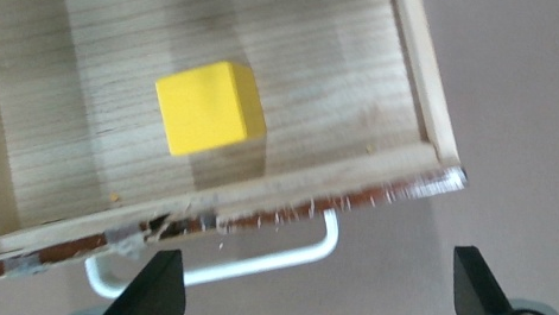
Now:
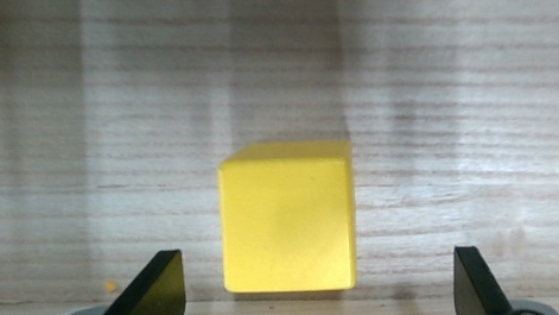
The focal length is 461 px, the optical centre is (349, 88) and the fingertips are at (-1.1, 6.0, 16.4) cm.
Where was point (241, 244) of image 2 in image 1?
[175, 124]
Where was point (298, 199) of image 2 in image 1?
[204, 91]
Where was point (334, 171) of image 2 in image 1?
[223, 69]
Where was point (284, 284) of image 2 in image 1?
[203, 143]
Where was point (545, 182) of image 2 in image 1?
[383, 69]
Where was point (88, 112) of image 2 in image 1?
[83, 86]
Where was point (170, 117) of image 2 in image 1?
[135, 78]
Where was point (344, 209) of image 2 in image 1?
[231, 90]
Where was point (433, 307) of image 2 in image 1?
[323, 164]
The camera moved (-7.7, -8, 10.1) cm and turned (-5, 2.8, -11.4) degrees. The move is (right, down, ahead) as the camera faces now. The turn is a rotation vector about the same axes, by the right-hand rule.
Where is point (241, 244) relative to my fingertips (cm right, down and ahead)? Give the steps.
Match in image 1: (175, 124)
Lens distortion: small
Corrected for the turn = (175, 124) rotated by (5, -2.8, 11.4) degrees = (149, 46)
Shift in y = 46 − 244 = -198 px
Pixels from centre = 46 − 88 = -42 px
Depth = (focal length × move down − pixels from centre × move ahead) / shift = (461 × (-8) − (-42) × 10.1) / (-198) = (-3688 − (-424.2)) / (-198) = -3263.8 / (-198) = 16.5 cm
Right of the camera = (x − centre x) × depth / focal length = (241 − 349) × 16.5 / 461 = -3.9 cm
Down from the camera = (y − centre y) × depth / focal length = (244 − 88) × 16.5 / 461 = 5.6 cm
From the fingertips = (right, down, depth) − fingertips = (-3.9, 5.6, 16.5) − (-1.1, 6.0, 16.4) = (-2.8, -0.4, 0.1) cm
Would closing now pinch that exact spot? maybe
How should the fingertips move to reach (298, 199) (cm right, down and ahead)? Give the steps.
Match in image 1: (204, 91)
Lens distortion: small
Corrected for the turn = (204, 91) rotated by (5, -2.8, 11.4) degrees = (184, 19)
Shift in y = 19 − 199 = -180 px
Pixels from centre = 19 − 88 = -69 px
Depth = (focal length × move down − pixels from centre × move ahead) / shift = (461 × (-8) − (-69) × 10.1) / (-180) = (-3688 − (-696.9)) / (-180) = -2991.1 / (-180) = 16.6 cm
Right of the camera = (x − centre x) × depth / focal length = (298 − 349) × 16.6 / 461 = -1.8 cm
Down from the camera = (y − centre y) × depth / focal length = (199 − 88) × 16.6 / 461 = 4.0 cm
From the fingertips = (right, down, depth) − fingertips = (-1.8, 4.0, 16.6) − (-1.1, 6.0, 16.4) = (-0.7, -2.0, 0.2) cm
Would closing now pinch that exact spot? no
